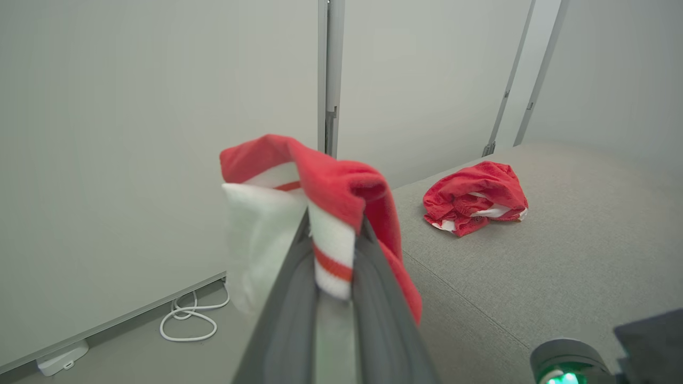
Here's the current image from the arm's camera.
Along the camera's viewing axis, point <256, 154> is 11.3 cm out.
The actual distance between point <396, 25> and point <606, 328> is close to 79.1 cm.
Point <423, 58> has a depth from the camera of 86.0 cm.
The camera is separated from point <164, 126> by 51.5 cm.
Of point <521, 138> and point <551, 26>, the more remote from the camera is point <521, 138>.
Looking through the camera, point <396, 25> is about 74.4 cm away.
Seen from the camera, point <606, 328> lies at a depth of 31.5 cm.
